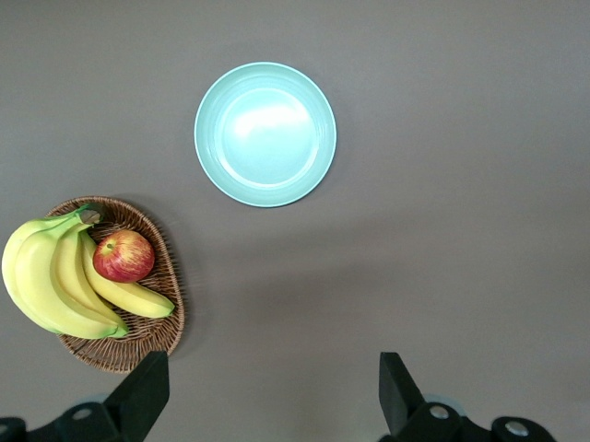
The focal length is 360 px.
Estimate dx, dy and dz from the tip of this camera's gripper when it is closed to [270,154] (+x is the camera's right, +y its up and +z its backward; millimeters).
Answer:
(-29, 165, -354)

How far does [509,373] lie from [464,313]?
136 millimetres

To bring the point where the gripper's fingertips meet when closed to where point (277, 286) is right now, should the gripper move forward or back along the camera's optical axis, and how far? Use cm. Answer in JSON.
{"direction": "forward", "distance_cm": 39.6}

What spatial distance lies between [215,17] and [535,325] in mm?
677

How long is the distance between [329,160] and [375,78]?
13.5 cm

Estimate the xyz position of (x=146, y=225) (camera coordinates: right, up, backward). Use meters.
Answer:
(-0.218, 0.000, -0.513)

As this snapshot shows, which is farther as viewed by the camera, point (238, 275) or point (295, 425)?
point (295, 425)

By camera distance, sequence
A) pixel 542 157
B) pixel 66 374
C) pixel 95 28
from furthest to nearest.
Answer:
1. pixel 66 374
2. pixel 542 157
3. pixel 95 28

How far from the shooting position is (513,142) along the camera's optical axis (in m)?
0.523

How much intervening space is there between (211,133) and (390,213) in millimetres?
287

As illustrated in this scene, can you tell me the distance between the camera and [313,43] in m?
0.498

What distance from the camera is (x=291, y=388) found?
1.940 ft

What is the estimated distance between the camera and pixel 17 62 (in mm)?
501

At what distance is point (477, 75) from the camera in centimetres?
50.6

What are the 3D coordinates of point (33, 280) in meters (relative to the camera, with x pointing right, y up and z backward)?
(-0.328, -0.069, -0.440)

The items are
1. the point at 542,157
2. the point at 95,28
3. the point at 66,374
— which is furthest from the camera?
the point at 66,374

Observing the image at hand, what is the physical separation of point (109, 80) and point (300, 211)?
331 mm

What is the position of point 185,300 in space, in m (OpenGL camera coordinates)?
(-0.177, -0.120, -0.563)

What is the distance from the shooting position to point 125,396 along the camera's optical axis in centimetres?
11.5

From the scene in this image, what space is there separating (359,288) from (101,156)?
43.6cm

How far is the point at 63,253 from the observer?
18.34 inches

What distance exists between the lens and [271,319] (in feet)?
1.869

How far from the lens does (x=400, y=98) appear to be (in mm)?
511

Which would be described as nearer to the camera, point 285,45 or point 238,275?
point 285,45

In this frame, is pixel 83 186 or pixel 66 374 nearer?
pixel 83 186

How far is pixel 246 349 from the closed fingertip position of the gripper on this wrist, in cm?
44.3

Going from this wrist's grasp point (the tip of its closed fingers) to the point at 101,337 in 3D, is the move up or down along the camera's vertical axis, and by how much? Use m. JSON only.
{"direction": "down", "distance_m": 0.095}
